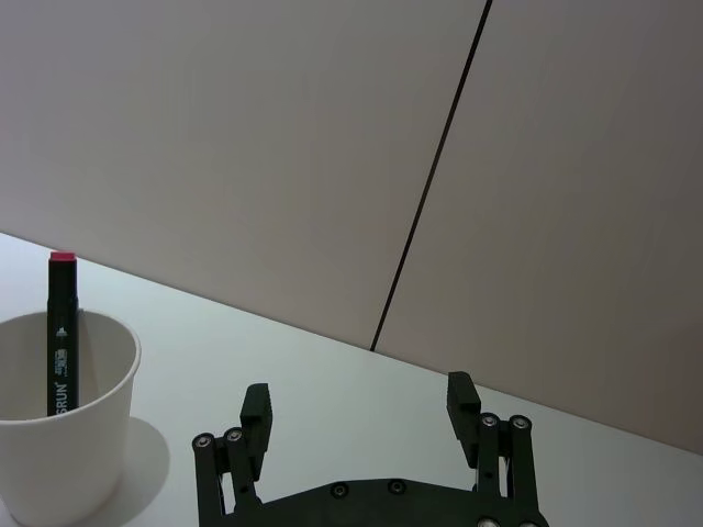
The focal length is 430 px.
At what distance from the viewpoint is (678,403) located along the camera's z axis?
0.45m

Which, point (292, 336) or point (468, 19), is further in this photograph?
point (292, 336)

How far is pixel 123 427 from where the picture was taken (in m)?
0.26

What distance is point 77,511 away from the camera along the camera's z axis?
0.26 metres

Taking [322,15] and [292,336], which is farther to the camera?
[292,336]

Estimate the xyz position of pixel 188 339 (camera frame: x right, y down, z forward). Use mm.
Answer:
(-164, 78, 440)

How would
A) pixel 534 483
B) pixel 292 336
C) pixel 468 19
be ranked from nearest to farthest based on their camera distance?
pixel 534 483, pixel 468 19, pixel 292 336

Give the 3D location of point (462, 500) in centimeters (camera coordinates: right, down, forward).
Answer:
(3.1, 6.4, 11.6)

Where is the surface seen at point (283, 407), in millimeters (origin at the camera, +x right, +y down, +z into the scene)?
(-59, 132, 395)

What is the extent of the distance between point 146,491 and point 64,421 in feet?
0.42

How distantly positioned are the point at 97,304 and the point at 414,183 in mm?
348

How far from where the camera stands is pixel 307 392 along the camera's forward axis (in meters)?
0.42

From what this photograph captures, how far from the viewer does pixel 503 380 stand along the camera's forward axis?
1.562ft

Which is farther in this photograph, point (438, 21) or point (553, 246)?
point (553, 246)

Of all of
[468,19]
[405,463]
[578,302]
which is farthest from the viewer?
[578,302]

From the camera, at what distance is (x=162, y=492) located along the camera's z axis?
1.001 feet

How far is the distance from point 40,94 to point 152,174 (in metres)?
0.13

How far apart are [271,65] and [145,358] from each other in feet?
0.96

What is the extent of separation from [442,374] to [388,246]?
166 mm

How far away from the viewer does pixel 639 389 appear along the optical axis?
0.45m

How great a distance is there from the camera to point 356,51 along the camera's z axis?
14.10 inches

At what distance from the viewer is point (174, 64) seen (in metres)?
0.39

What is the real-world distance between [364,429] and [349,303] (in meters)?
0.13
